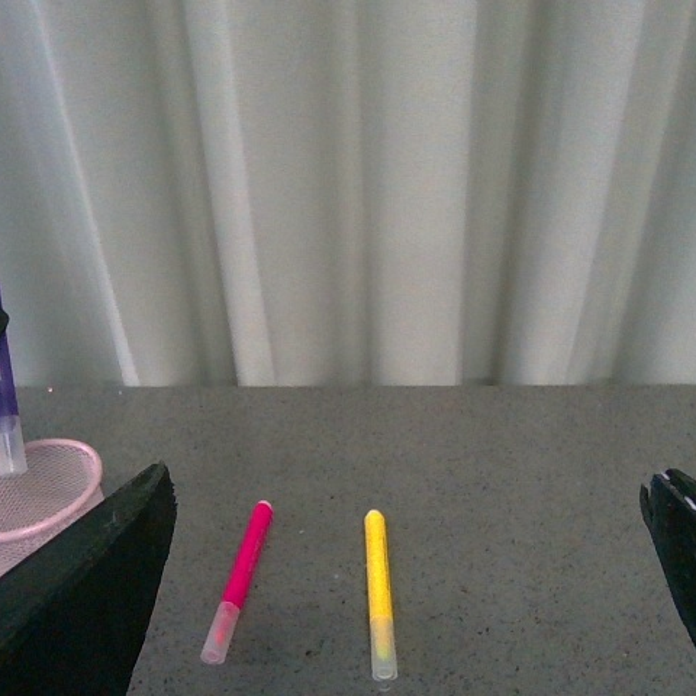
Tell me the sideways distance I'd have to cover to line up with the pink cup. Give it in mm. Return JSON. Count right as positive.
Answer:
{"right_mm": -225}
